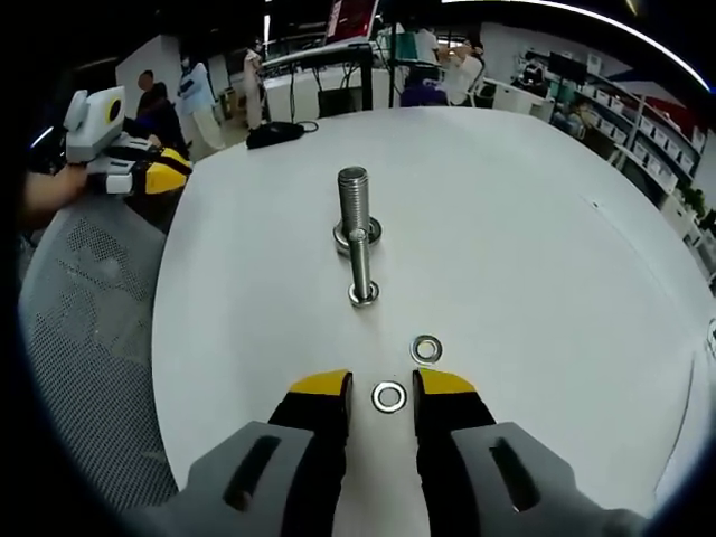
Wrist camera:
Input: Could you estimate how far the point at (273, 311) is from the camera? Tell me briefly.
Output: In camera coordinates, the point at (273, 311) has a depth of 15.0 cm.
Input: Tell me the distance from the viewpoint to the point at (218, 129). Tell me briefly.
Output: From where the picture was taken, the point at (218, 129) is about 210.0 cm away.
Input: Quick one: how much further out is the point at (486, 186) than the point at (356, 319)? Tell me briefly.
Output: The front-to-back separation from the point at (356, 319) back to the point at (486, 186) is 10.3 cm.
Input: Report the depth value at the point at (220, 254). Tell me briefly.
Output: In this image, the depth of the point at (220, 254) is roughly 18.7 cm.
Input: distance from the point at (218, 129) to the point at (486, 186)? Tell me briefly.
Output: The 3D distance between the point at (218, 129) and the point at (486, 186) comes to 320.7 cm.
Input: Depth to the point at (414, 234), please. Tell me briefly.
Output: The range from the camera to the point at (414, 234) is 19.5 cm.
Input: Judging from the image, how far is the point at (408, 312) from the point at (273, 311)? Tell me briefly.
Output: Straight-line distance, the point at (408, 312) to the point at (273, 311): 9.2 cm.
